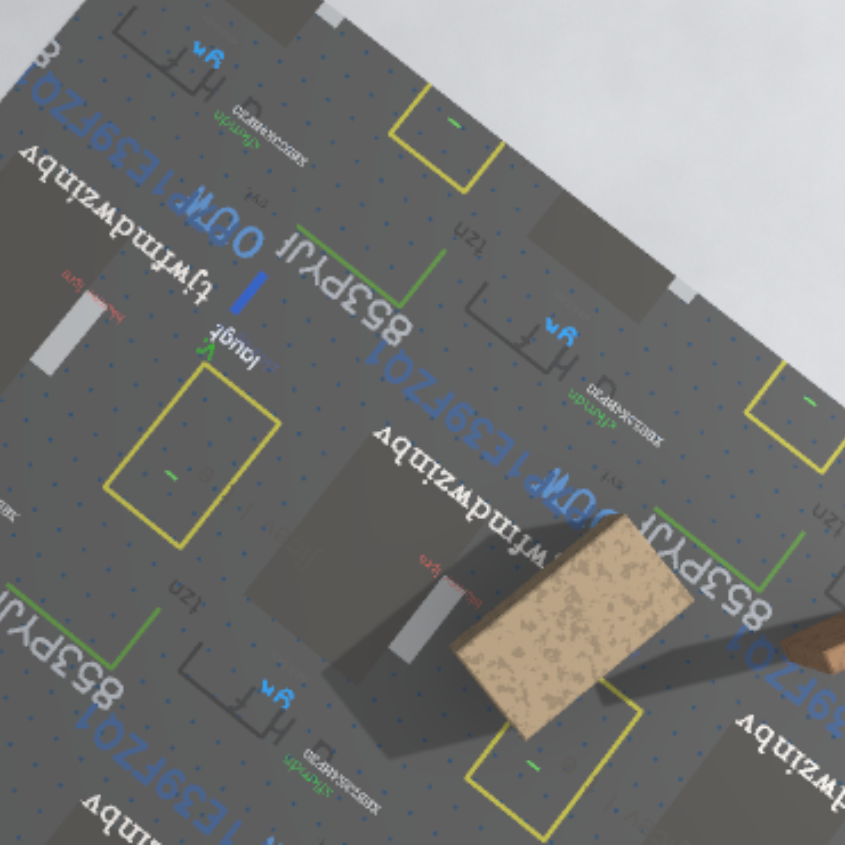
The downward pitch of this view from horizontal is 86 deg.
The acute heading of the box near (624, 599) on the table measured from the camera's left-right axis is 39 deg.
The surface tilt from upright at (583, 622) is 90 deg.
